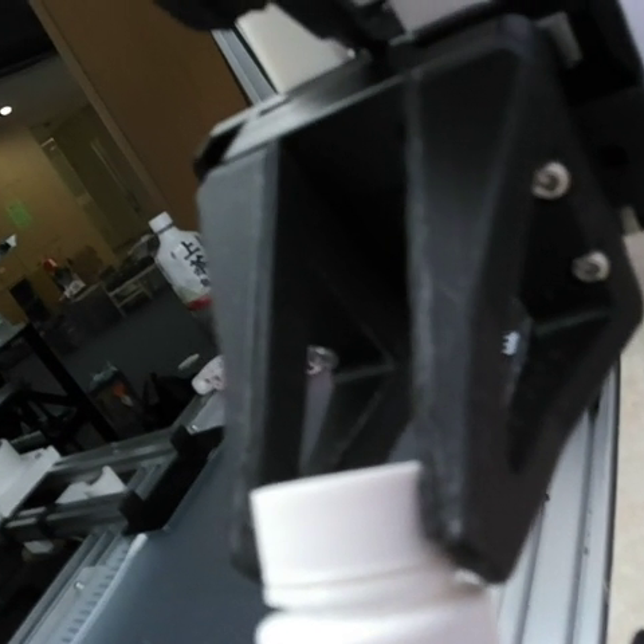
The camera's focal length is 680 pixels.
Query: If I drag the bottle at (181, 255) straight away from the round white cap at (348, 526), which way does it move in the image, right or left?
A. left B. right
Result: A
Query: From the camera's view, would pushing the round white cap at (348, 526) on its right side make it slide toward the bottle at (181, 255)?
A. no B. yes
Result: B
Query: When painting this scene from back to front, would the round white cap at (348, 526) be painted before the bottle at (181, 255)?
A. no B. yes
Result: A
Query: If you slide a card upward over the picture from the bottom, which of the bottle at (181, 255) or the round white cap at (348, 526) disappears later?
A. the round white cap B. the bottle
Result: B
